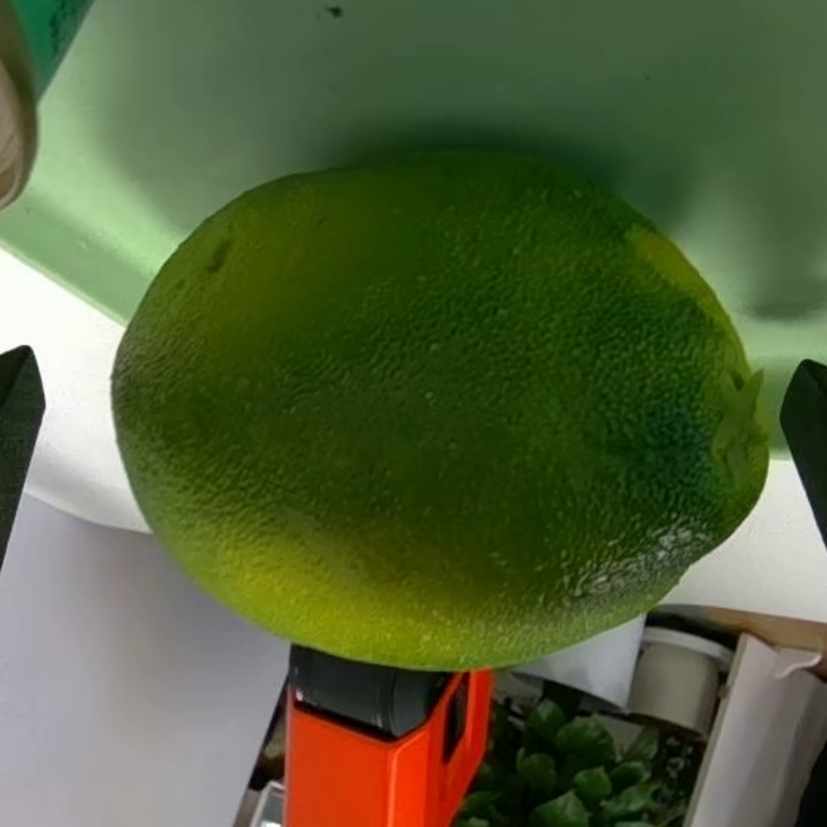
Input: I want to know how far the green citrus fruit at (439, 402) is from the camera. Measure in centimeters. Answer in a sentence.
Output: I'd estimate 9.3 cm.
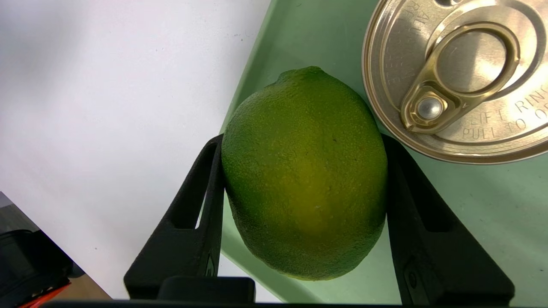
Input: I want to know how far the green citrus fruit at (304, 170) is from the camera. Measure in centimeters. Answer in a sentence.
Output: I'd estimate 8.6 cm.
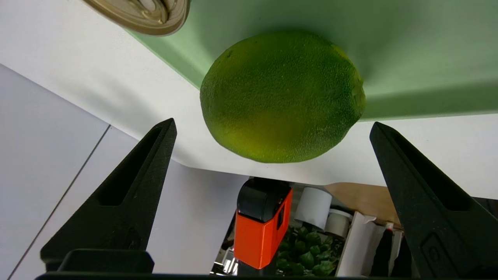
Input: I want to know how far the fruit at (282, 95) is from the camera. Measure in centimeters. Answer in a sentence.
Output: I'd estimate 9.8 cm.
